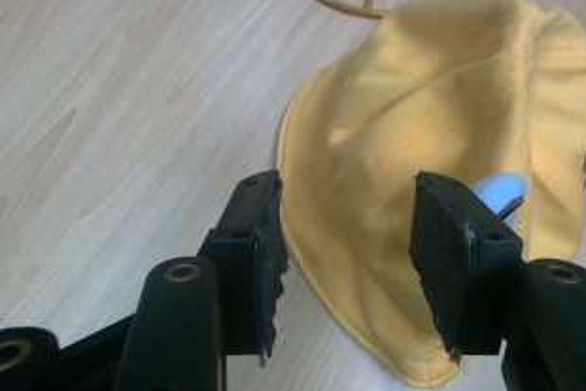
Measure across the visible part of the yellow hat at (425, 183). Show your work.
Actual span ~ 18.4 cm
Edge pixels: (317, 292), (580, 28)
Apparent span = sqrt((580 - 317)**2 + (292 - 28)**2) = 373 px
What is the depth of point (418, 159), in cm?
17.2
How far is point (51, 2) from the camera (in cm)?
30.5
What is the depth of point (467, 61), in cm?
17.2
